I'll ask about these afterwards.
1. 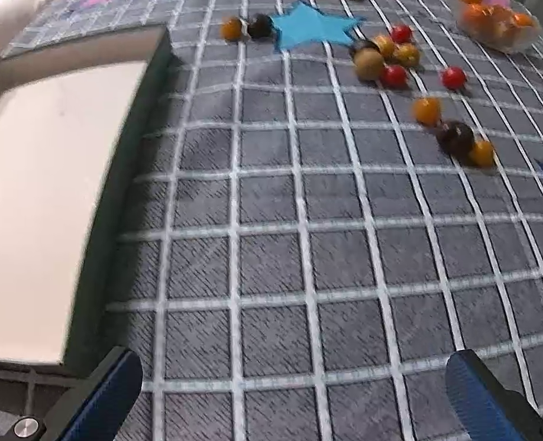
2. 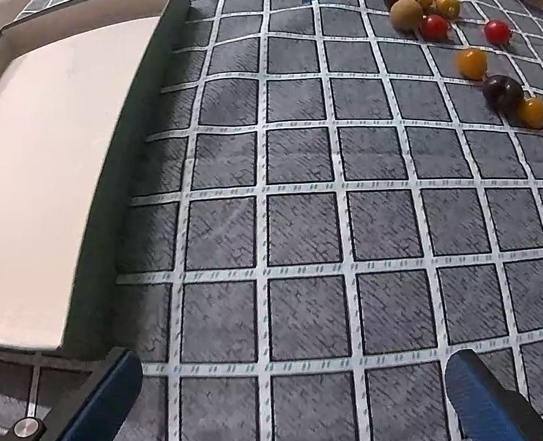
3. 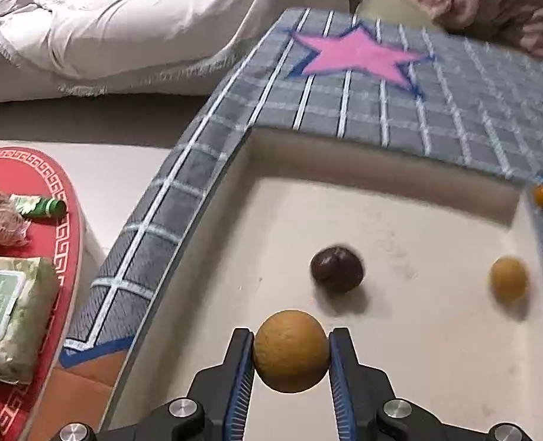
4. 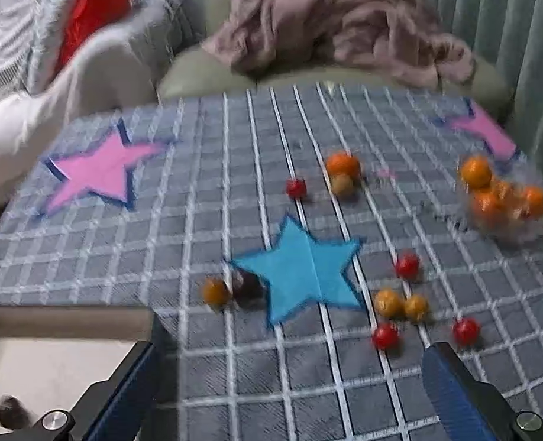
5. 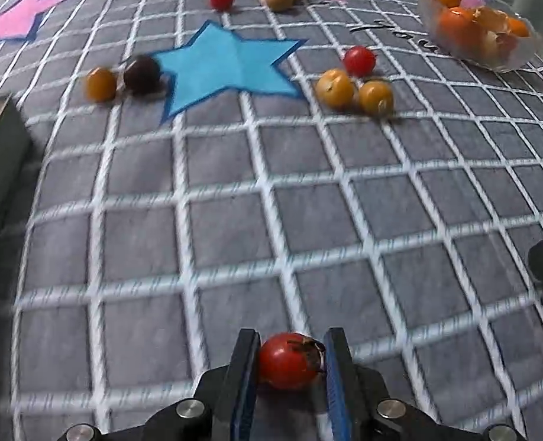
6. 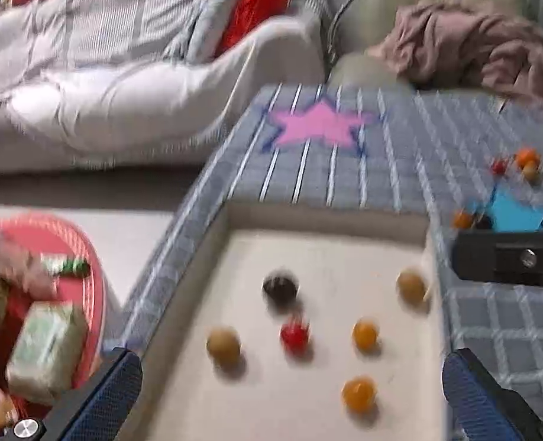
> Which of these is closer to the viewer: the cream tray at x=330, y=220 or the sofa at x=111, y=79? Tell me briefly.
The cream tray is nearer the lens.
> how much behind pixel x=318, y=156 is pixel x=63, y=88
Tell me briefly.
About 32 inches further away.
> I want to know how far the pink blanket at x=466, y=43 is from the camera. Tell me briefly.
Its depth is about 34 inches.
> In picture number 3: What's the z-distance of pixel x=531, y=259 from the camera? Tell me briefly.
It's roughly 8 inches from the lens.
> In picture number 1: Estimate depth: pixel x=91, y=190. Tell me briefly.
Looks like 9 inches.
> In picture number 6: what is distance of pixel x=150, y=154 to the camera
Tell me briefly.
49 inches or so.
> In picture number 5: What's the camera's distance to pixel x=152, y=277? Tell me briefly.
6 inches or so.
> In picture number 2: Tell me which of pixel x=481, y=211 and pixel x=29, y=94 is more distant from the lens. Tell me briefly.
Pixel x=29, y=94 is the more distant one.
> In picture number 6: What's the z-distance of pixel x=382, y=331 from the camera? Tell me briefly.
Pixel x=382, y=331 sits about 11 inches away.
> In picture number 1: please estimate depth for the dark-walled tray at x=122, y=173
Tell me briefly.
Looks like 8 inches.
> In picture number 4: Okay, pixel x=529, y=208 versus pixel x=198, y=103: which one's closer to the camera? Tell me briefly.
Pixel x=529, y=208 is nearer the lens.
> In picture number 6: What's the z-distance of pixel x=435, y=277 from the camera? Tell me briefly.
Its depth is about 11 inches.
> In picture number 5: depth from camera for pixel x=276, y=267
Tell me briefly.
Depth: 6 inches.
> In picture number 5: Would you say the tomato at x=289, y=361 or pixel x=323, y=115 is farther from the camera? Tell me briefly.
That's pixel x=323, y=115.
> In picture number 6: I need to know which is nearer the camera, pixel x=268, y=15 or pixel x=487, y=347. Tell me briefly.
Pixel x=487, y=347 is in front.
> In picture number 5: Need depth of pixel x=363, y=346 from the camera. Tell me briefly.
5 inches.
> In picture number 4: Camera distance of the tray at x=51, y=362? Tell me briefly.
Looks like 10 inches.
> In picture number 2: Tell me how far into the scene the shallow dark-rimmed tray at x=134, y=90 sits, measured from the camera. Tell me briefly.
That's 7 inches.
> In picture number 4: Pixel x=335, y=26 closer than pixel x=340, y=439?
No.
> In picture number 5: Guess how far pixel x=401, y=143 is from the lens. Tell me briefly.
About 8 inches.
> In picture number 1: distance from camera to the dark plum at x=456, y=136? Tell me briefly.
Its depth is about 9 inches.
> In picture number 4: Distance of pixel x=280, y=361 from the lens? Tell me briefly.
About 10 inches from the camera.
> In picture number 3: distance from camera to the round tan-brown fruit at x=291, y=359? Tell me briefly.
Roughly 4 inches from the viewpoint.
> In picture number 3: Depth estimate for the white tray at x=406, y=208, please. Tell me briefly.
The depth is 10 inches.
